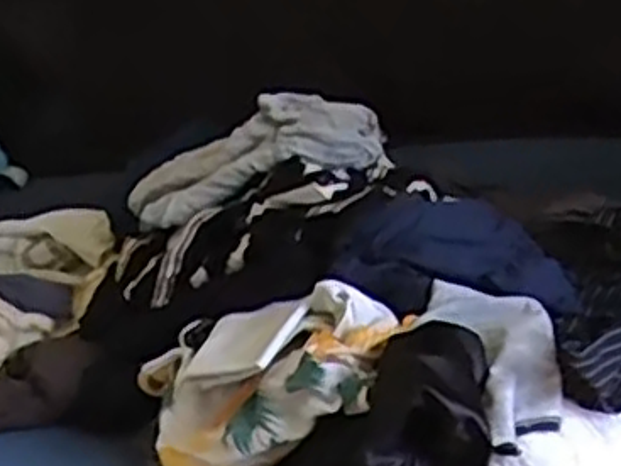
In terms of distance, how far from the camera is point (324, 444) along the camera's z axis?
0.835 meters

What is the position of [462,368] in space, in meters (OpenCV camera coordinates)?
(0.124, 0.111, 0.788)

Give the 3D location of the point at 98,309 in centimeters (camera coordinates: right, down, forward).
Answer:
(-23.8, 8.6, 109.2)

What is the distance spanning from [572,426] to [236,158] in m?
0.469

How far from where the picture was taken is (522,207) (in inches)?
55.41

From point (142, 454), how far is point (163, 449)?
1.49 inches

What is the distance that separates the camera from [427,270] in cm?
94.3

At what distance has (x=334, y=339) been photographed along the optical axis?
0.853 m

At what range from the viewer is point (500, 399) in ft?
2.621

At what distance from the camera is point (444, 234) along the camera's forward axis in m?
0.948

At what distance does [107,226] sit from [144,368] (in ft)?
1.494

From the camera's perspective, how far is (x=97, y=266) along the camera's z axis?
138.3 cm

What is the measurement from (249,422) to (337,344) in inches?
4.22

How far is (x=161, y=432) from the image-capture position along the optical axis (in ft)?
3.047

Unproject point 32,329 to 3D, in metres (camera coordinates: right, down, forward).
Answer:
(-0.327, 0.114, 1.142)

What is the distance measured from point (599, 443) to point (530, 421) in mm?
64

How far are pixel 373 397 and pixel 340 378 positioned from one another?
31mm

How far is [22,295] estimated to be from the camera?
1151 mm
